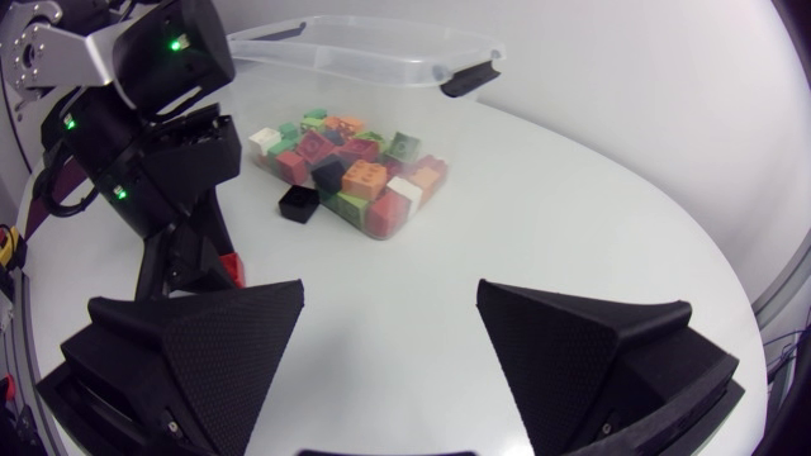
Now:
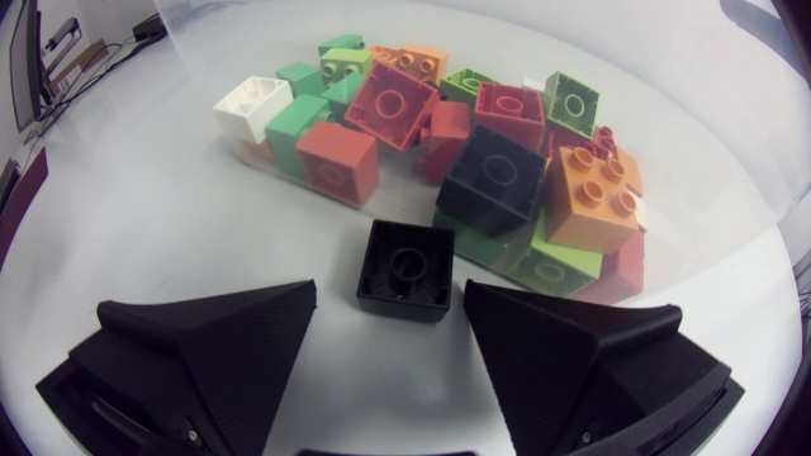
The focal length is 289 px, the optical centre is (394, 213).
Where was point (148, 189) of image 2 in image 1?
hidden
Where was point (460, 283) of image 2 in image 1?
[322, 215]
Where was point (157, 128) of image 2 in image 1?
hidden
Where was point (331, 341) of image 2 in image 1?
[268, 224]
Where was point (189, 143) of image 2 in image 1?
hidden
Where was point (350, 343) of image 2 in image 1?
[274, 226]
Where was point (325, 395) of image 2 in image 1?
[258, 240]
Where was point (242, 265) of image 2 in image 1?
[246, 200]
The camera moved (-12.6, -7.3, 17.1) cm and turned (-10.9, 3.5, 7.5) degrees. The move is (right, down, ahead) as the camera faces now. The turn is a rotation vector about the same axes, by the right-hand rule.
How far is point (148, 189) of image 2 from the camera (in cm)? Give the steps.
Match in image 1: hidden, so can't triangulate
Estimated depth ≈ 14.7 cm
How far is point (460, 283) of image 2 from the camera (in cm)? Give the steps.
Match in image 1: (322, 215)
Lens distortion: small
With the camera's turn undone = (322, 215) rotated by (10.9, -3.5, -7.5) degrees = (299, 170)
Shift in x = 299 − 460 = -161 px
Pixels from centre = 299 − 394 = -95 px
Depth = (focal length × move right − pixels from centre × move ahead) ÷ shift = (289 × (-12.6) − (-95) × 17.1) ÷ (-161) = (-3641.4 − (-1624.5)) ÷ (-161) = -2016.9 ÷ (-161) = 12.5 cm
